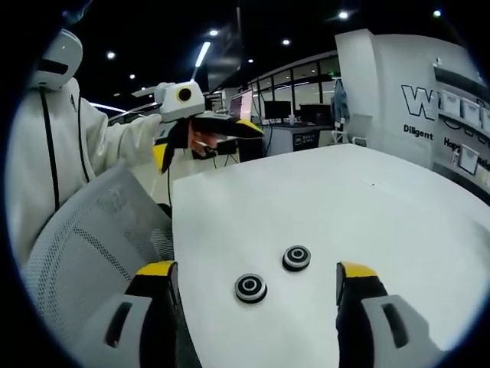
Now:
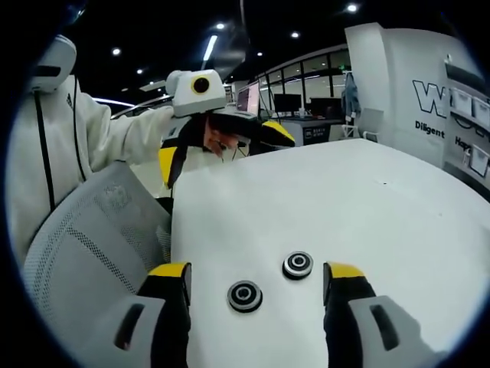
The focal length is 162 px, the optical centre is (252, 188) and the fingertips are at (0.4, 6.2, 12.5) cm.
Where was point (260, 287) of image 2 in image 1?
[264, 279]
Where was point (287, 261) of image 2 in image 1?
[287, 254]
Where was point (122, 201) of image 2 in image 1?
[125, 201]
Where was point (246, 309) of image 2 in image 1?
[252, 299]
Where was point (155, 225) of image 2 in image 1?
[154, 226]
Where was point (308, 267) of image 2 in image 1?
[306, 259]
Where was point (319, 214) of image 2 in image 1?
[313, 213]
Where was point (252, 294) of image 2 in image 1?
[257, 286]
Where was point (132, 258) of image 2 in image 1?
[135, 257]
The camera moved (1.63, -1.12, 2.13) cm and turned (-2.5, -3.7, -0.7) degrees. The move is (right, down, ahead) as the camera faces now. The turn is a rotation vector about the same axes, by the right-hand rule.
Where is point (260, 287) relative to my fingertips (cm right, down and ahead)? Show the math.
Same point in image 1: (264, 279)
Lens distortion: too large to triangulate
Depth ≈ 19.2 cm
Right of the camera ≈ 1.1 cm
Down from the camera ≈ 13.6 cm
Offset = (right, down, depth) - fingertips = (1.1, 13.6, 19.2) - (0.4, 6.2, 12.5) = (0.7, 7.4, 6.7) cm
Is that point where the fingertips would close? no
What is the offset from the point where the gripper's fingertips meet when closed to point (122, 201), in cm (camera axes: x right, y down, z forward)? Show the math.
Same point in image 1: (125, 201)
Lens distortion: too large to triangulate
Depth ≈ 22.2 cm
Right of the camera ≈ -23.5 cm
Down from the camera ≈ 2.4 cm
Offset = (right, down, depth) - fingertips = (-23.5, 2.4, 22.2) - (0.4, 6.2, 12.5) = (-23.9, -3.8, 9.7) cm
Is that point where the fingertips would close? no
